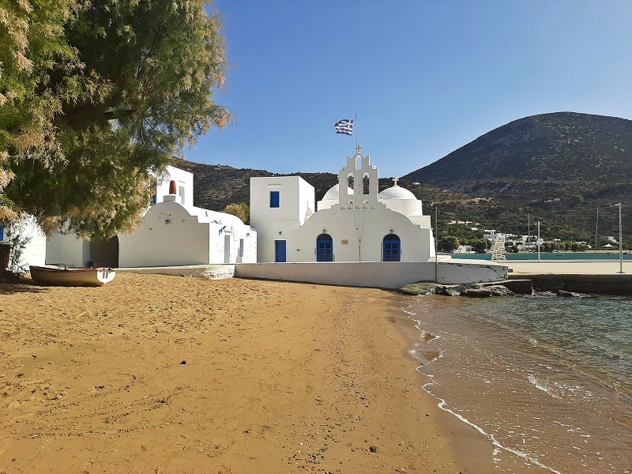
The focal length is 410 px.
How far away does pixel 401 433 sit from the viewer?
428cm

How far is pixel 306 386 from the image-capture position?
537cm

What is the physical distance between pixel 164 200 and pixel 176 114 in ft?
43.5

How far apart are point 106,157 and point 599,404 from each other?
9.52m

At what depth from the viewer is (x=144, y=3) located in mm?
7047

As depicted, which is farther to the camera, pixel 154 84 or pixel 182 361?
pixel 154 84

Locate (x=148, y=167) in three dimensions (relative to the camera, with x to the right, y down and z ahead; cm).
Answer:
(-378, -156, 933)

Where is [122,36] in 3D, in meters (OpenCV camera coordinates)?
(-3.26, -3.37, 6.97)

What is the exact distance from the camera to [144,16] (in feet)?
23.1

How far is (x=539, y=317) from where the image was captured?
1320cm

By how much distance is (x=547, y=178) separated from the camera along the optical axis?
237ft

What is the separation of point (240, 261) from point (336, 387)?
18.8 metres

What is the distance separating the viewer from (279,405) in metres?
4.66

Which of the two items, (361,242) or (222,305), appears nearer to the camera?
(222,305)

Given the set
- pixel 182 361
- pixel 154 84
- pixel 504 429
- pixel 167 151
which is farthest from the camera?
pixel 167 151

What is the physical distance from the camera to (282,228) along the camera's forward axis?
1073 inches

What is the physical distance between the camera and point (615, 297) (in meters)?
19.3

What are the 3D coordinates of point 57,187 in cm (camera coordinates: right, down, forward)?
(-544, -104, 871)

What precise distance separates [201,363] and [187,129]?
16.2ft

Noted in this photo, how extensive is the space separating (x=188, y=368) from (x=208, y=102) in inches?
211

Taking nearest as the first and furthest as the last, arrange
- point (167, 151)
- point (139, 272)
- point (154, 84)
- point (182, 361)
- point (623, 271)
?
point (182, 361), point (154, 84), point (167, 151), point (139, 272), point (623, 271)

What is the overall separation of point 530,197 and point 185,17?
71.7 m

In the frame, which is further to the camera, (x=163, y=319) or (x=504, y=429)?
(x=163, y=319)
